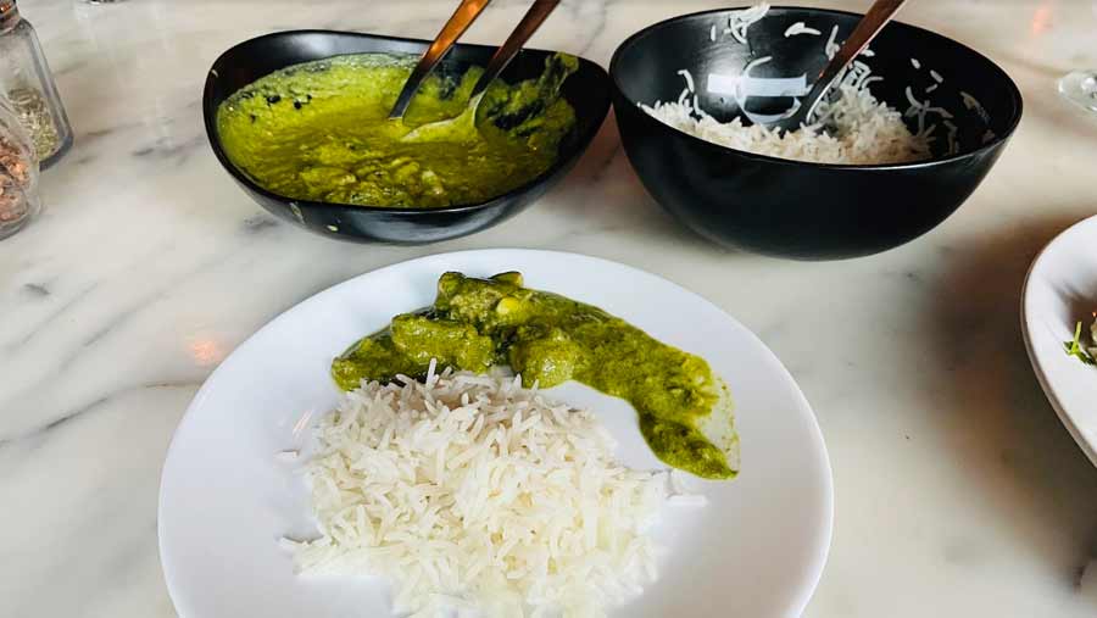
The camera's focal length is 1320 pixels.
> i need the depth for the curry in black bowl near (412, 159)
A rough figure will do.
27 inches
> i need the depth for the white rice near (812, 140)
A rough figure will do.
26 inches
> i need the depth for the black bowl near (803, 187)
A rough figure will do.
22 inches
